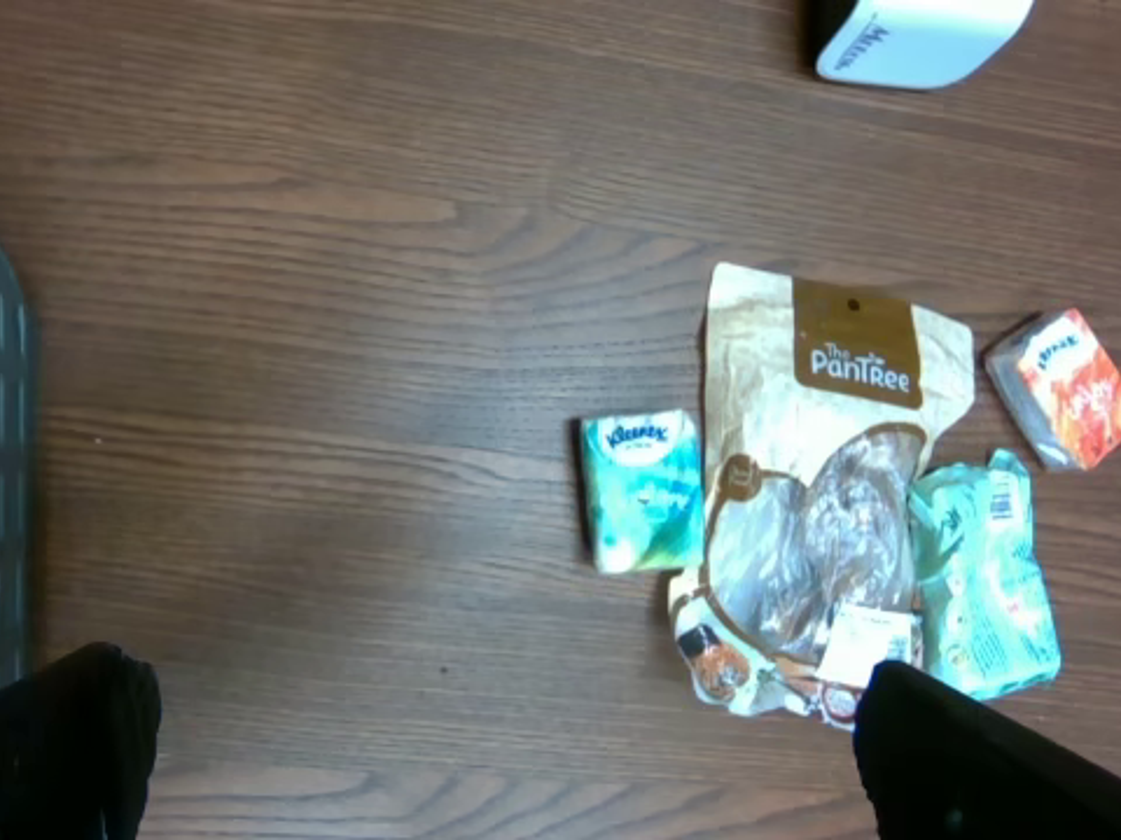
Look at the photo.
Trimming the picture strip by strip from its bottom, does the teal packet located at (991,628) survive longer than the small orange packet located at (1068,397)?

no

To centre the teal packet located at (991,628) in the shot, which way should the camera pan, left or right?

right

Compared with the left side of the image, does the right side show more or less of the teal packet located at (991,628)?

more

